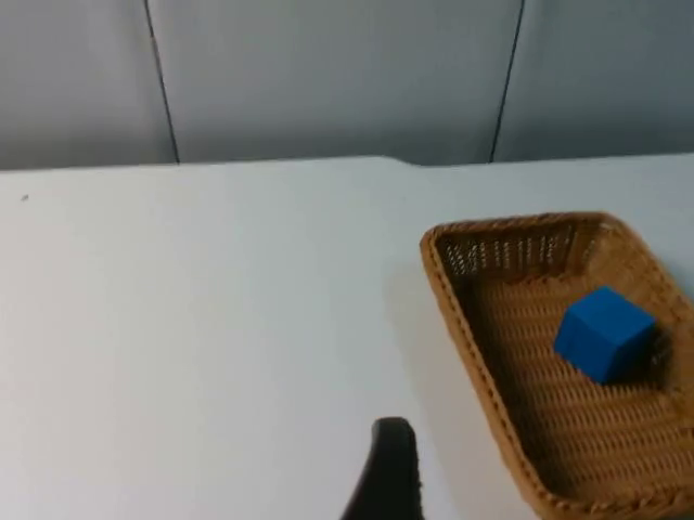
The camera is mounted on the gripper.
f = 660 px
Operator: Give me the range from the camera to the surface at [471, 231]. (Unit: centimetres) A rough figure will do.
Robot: Around 62 centimeters
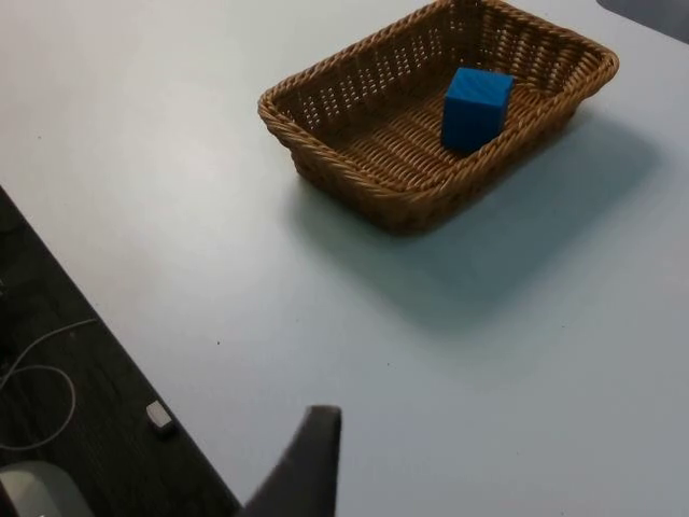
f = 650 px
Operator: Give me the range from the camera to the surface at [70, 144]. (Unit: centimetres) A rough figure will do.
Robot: Around 63 centimeters
